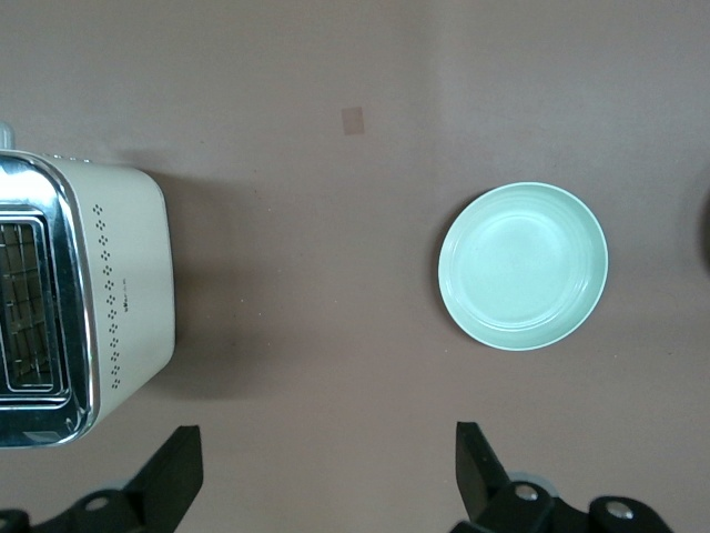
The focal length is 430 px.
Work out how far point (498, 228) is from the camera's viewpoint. Around 50.7 centimeters.
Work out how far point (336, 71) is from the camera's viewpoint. Around 48.5 centimeters.
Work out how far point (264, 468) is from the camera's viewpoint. Around 56.8 centimeters.
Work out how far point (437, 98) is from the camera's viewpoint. Around 49.0 centimeters.
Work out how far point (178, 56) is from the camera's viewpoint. Around 48.1 centimeters.
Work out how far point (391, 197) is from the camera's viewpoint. Around 50.9 centimeters.
